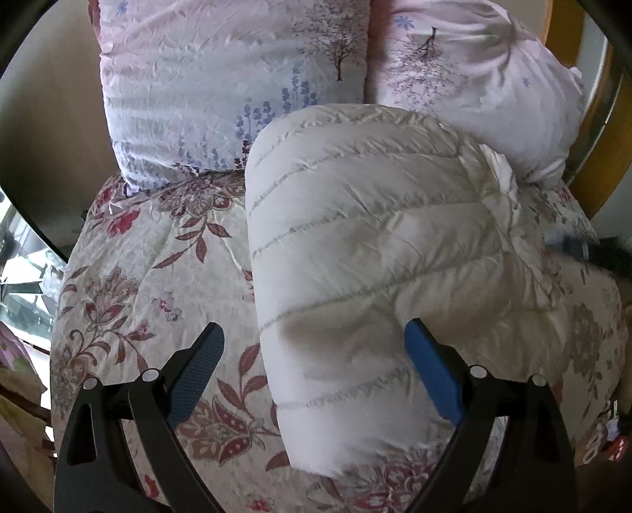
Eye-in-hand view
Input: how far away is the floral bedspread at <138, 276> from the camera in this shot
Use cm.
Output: 23.8cm
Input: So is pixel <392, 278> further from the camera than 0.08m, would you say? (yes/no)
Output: yes
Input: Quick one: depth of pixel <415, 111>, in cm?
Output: 25.5cm
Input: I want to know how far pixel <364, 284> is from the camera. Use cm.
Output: 12.8cm
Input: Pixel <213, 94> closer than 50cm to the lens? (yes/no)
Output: yes
